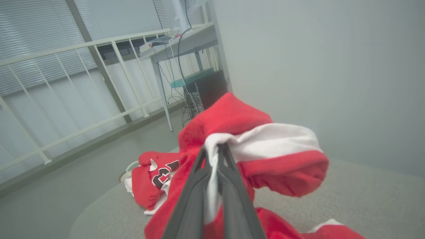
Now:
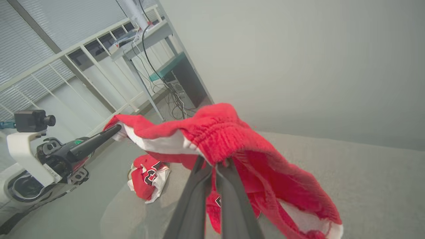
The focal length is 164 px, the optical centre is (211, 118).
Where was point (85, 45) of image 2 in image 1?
[117, 42]
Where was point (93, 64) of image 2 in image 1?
[118, 62]
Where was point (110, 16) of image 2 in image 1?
[148, 23]
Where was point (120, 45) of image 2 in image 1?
[152, 45]
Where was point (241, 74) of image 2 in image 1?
[282, 90]
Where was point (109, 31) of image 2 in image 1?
[143, 36]
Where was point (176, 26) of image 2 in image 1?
[221, 30]
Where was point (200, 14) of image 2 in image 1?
[253, 18]
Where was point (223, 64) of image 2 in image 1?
[263, 76]
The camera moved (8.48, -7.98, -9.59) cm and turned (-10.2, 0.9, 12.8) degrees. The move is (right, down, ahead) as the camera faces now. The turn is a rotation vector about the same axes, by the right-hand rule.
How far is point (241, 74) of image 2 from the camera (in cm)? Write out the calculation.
Same point in image 1: (282, 90)
Lens distortion: small
Corrected for the turn = (282, 90) rotated by (10.2, -0.9, -12.8) degrees = (271, 43)
Parallax in y = 43 - 74 = -31 px
Pixels from centre = 43 - 118 = -75 px
Depth = (focal length · move down - pixels from centre · move ahead) / parallax = (164 · (-7.98) - (-75) · (-9.59)) / (-31) = (-1308.72 - 719.25) / (-31) = -2027.97 / (-31) = 65.4 cm
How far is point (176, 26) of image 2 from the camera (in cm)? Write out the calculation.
Same point in image 1: (221, 30)
Lens distortion: small
Corrected for the turn = (221, 30) rotated by (10.2, -0.9, -12.8) degrees = (194, -12)
Parallax in y = -12 - 26 = -38 px
Pixels from centre = -12 - 118 = -130 px
Depth = (focal length · move down - pixels from centre · move ahead) / parallax = (164 · (-7.98) - (-130) · (-9.59)) / (-38) = (-1308.72 - 1246.7) / (-38) = -2555.42 / (-38) = 67.2 cm
